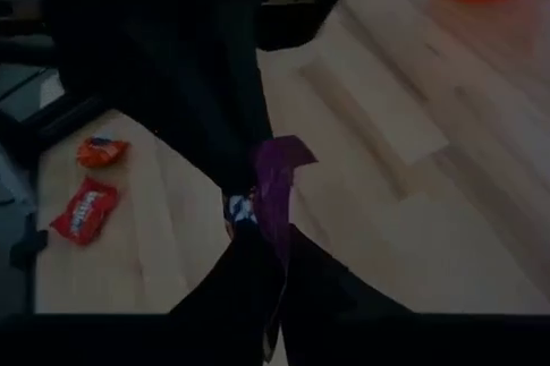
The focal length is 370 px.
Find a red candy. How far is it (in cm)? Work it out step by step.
Location: (77, 224)
Opposite edges: (67, 238), (108, 185)
Size in pixels = sqrt((108 - 67)^2 + (238 - 185)^2) = 67 px
Real size: about 8.0 cm
Distance = focal length * real size / size in pixels = 370 * 8.0 / 67 = 44.2 cm
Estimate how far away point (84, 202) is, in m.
0.460
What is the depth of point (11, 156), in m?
0.530
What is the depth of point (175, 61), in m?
0.107
